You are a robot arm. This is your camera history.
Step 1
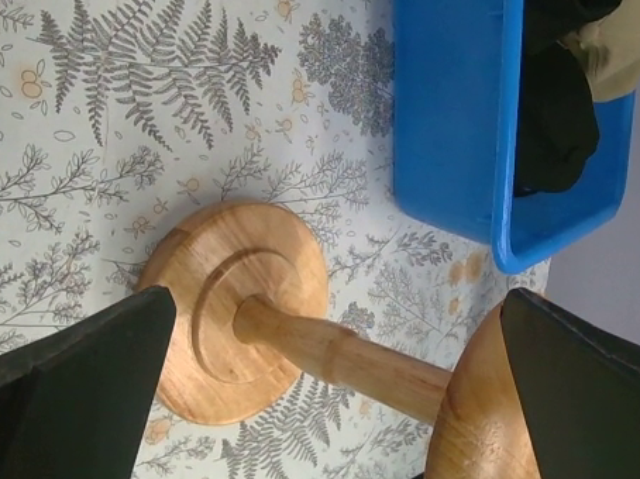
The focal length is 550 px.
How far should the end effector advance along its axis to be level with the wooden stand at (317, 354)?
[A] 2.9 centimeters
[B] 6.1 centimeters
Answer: [B]
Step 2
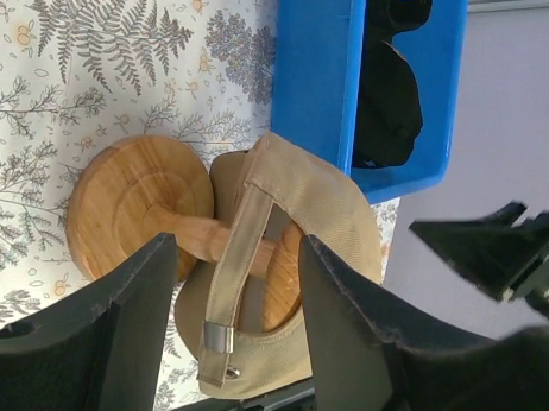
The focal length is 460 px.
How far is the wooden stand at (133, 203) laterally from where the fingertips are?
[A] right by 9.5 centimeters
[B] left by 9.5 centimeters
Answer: [B]
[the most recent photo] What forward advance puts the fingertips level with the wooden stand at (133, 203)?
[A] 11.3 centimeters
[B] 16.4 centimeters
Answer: [B]
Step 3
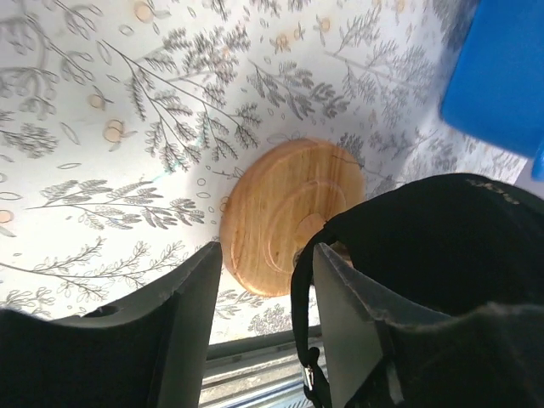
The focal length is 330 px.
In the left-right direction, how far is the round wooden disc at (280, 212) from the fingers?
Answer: right by 1.0 centimeters
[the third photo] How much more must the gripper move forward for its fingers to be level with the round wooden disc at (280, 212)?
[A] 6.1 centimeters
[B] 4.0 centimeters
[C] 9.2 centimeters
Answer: [C]
